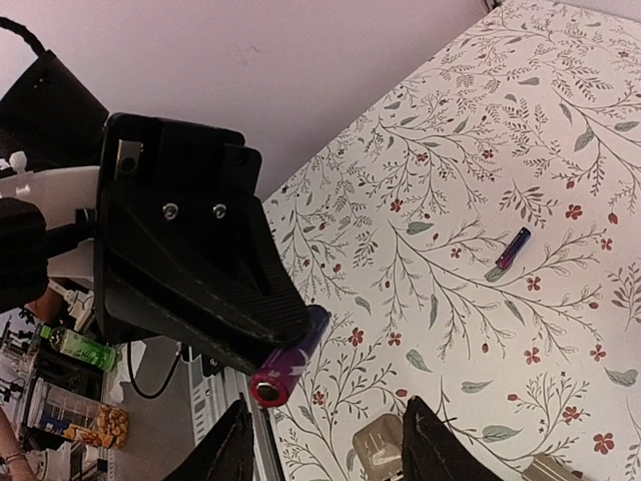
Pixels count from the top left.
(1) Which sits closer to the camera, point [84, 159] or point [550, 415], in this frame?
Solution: Point [84, 159]
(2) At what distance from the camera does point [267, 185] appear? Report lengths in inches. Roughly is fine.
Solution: 26 inches
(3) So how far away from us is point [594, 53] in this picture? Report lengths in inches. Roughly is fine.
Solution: 12 inches
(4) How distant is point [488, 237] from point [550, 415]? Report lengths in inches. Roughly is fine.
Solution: 7 inches
